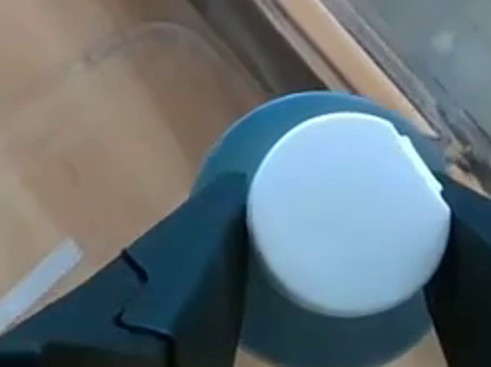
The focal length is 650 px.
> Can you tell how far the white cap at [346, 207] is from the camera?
Close to 89 mm.
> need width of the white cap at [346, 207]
Probably around 26 mm.
